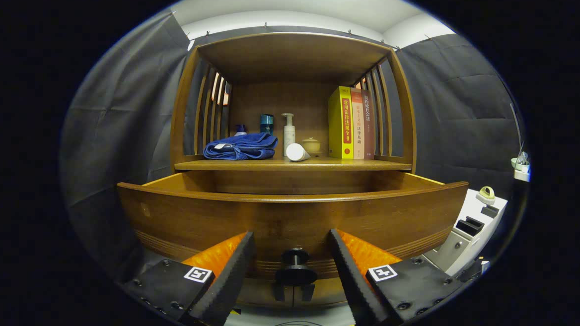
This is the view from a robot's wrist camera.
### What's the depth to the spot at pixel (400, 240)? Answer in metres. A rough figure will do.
Approximately 0.15 metres.

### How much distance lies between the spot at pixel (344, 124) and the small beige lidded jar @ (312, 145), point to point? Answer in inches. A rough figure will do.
I get 6 inches.

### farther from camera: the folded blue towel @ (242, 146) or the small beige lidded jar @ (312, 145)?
The more distant is the small beige lidded jar.

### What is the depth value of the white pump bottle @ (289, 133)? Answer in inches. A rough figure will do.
Maybe 24 inches.

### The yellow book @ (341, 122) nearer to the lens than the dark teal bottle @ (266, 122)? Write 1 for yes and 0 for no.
1

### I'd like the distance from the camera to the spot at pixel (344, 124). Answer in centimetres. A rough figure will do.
That's 48 centimetres.

